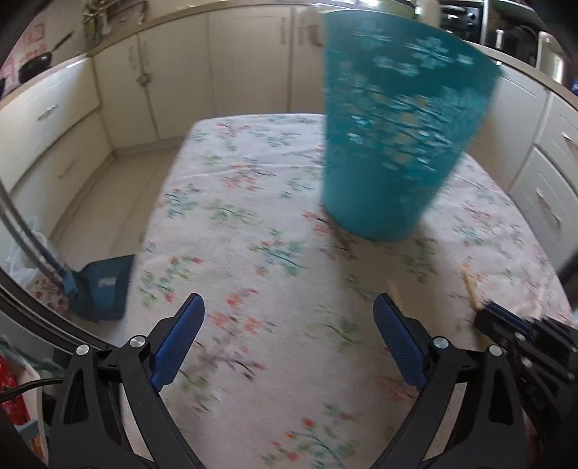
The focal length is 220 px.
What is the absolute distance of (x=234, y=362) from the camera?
0.355 ft

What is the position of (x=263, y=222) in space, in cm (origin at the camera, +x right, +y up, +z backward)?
(-1.9, 0.9, -17.9)

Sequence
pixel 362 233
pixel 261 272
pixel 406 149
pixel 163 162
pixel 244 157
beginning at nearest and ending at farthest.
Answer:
1. pixel 406 149
2. pixel 261 272
3. pixel 362 233
4. pixel 244 157
5. pixel 163 162

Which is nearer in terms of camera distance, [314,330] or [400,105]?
[400,105]

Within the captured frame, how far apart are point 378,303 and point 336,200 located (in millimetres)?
91

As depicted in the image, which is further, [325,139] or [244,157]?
[244,157]

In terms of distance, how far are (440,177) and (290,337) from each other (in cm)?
13.7

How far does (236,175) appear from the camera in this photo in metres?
0.216

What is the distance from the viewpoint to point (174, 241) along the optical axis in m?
0.160

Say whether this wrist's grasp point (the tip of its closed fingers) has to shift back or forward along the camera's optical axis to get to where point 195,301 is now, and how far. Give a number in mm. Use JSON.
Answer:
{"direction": "back", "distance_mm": 29}

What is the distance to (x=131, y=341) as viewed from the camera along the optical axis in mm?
62

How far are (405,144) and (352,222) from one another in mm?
80

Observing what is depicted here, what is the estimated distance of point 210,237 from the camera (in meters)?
0.165

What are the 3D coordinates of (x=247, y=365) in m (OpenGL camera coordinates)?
(-0.022, -0.074, -0.108)

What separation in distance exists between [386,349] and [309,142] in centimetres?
24.8

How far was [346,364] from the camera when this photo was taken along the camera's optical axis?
0.110m

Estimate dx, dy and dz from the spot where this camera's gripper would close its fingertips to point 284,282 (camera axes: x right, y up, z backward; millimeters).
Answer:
(-2, 3, -15)

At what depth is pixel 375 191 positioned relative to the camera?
13.6cm

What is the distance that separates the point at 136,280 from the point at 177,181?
116mm

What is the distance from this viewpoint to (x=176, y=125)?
98.1 cm

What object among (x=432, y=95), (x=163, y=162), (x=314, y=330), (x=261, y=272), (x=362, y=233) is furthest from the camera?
(x=163, y=162)

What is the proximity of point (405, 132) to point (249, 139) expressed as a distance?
0.214 meters

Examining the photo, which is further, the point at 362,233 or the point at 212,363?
the point at 362,233

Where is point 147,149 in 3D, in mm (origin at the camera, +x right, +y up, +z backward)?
(-835, 507, -1068)

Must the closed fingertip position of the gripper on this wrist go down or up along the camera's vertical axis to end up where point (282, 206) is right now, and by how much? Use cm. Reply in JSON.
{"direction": "up", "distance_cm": 5.9}

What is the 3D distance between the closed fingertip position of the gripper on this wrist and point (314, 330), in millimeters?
29

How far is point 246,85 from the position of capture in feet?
2.800
